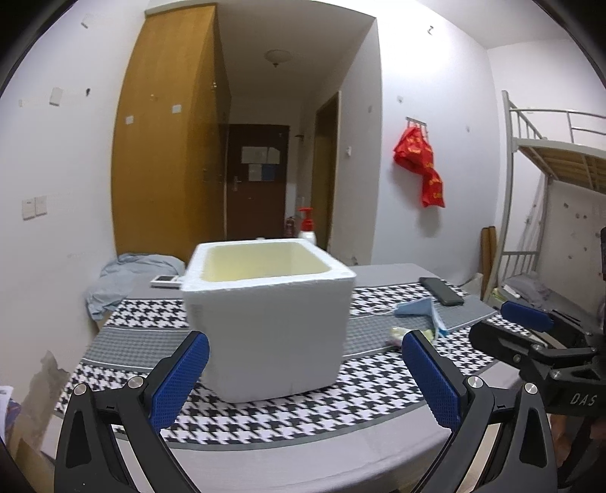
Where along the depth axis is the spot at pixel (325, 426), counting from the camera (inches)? 8.8 inches
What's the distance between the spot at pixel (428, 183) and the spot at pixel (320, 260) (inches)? 62.4 inches
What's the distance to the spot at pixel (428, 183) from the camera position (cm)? 146.5 centimetres
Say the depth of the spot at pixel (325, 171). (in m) 2.797 metres
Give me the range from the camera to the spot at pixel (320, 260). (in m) 0.285 metres
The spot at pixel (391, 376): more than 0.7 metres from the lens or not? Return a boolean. False
